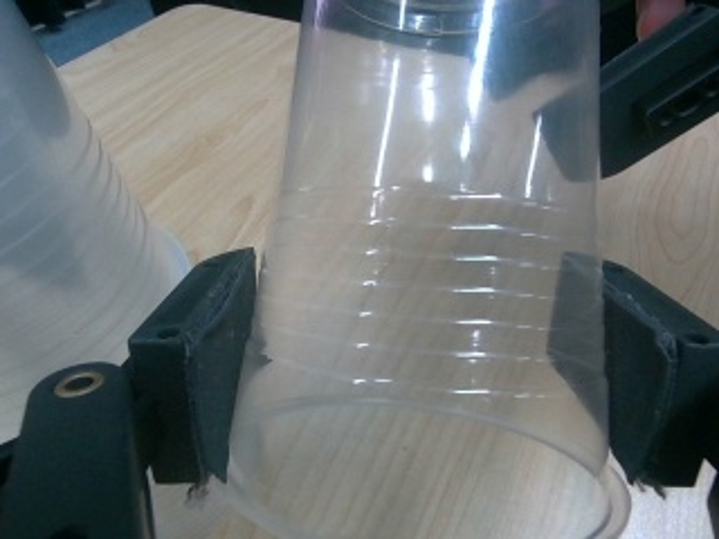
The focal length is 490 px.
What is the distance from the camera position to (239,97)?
0.367 m

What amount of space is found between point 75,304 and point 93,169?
1.00 inches

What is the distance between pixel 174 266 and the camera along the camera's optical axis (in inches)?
4.07

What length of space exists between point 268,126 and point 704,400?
12.34 inches

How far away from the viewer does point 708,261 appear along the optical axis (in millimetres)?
243

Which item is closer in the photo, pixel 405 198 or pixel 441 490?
pixel 405 198

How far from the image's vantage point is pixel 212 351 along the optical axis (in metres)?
0.078

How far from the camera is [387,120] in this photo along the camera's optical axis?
0.284ft

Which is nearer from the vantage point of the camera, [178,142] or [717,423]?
[717,423]

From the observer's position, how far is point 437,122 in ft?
0.277

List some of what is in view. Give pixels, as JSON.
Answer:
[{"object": "clear plastic cup", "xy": [437, 225]}]

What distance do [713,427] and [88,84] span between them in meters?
0.451

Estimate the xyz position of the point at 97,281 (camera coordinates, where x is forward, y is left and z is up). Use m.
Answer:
(0.093, 0.050, -0.002)

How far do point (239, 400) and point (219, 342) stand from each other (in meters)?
0.017

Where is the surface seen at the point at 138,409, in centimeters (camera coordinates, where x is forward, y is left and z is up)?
(6.8, 3.1, -2.0)

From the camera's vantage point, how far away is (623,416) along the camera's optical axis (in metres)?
0.082

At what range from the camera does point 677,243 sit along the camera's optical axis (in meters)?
0.252

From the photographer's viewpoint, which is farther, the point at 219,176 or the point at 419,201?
the point at 219,176
